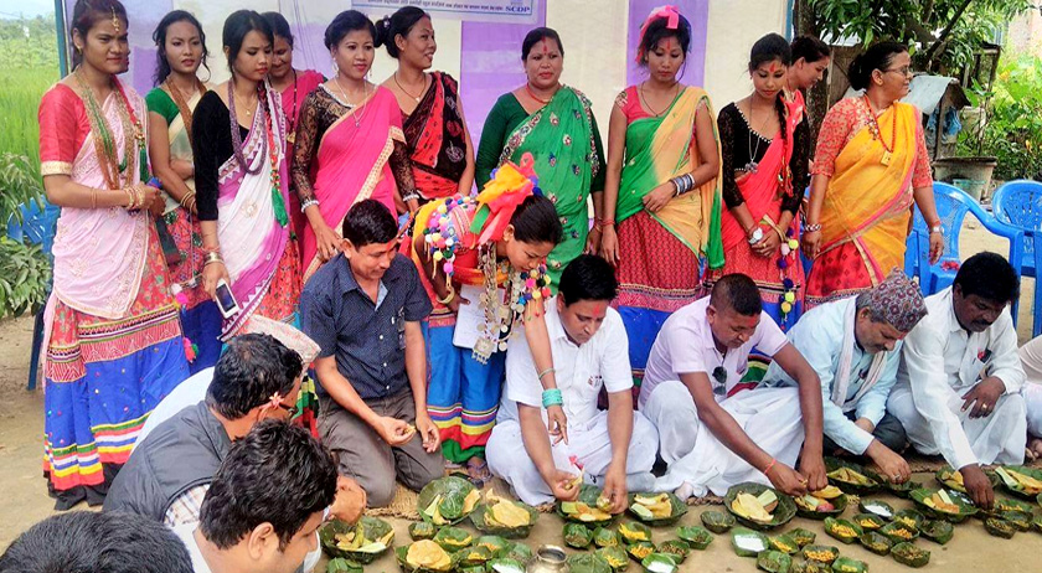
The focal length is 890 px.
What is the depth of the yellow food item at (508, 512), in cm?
326.4
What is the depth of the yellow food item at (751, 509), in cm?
343.0
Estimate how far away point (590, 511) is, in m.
3.34
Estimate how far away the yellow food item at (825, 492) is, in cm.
358.0
